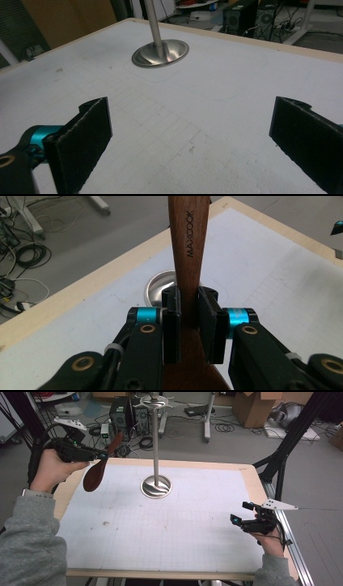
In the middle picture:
1. Which is farther away in this picture, the handle at [187, 240] or point [318, 247]?
point [318, 247]
2. At what distance from the camera does point [297, 266] appear? Measure in inches. Digits only.
20.0
3. Between point [210, 241] and point [236, 281], what's closest to the camera?
point [236, 281]
4. Give me the range from the camera to point [47, 294]. Measure in inches. Digits only.
43.7
5. Quick check: how far is the handle at [187, 240] from point [297, 266]? Measure in inches. Digits only.
21.6
6. What is the distance between the camera and point [208, 282]? Measure in inches. Digits only.
17.8
7. What is the distance between the camera and point [36, 379]? Measure in inches. Digits only.
12.1
